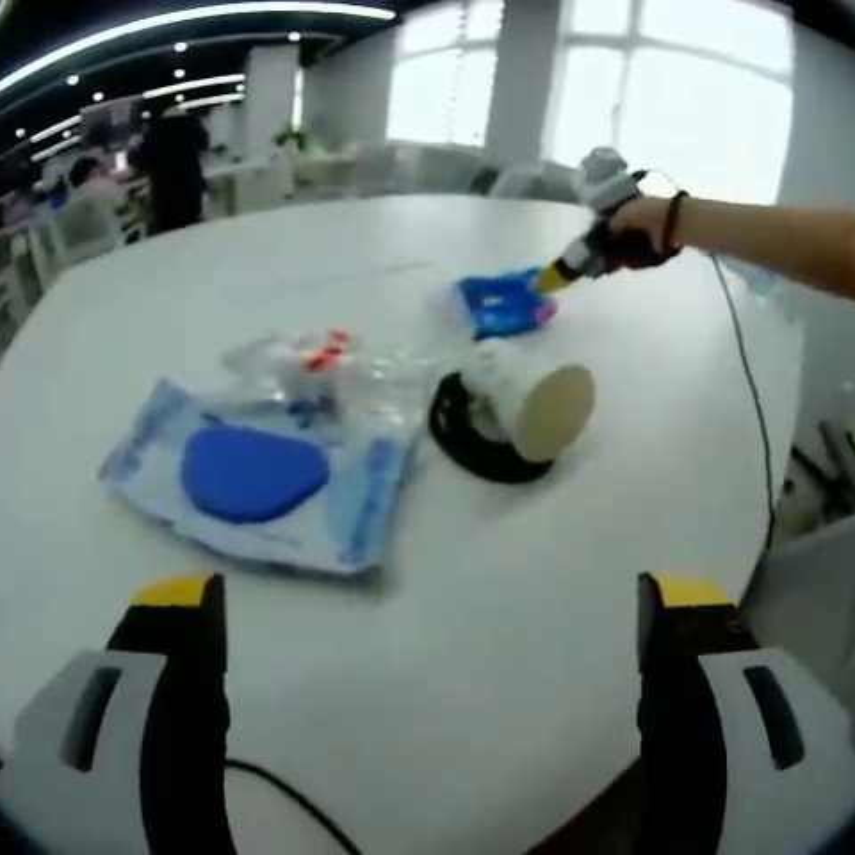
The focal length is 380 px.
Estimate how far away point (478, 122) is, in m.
2.548
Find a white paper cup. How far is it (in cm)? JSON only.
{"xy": [542, 401], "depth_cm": 22.4}
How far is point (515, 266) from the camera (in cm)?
60.1
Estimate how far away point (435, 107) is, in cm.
281.5
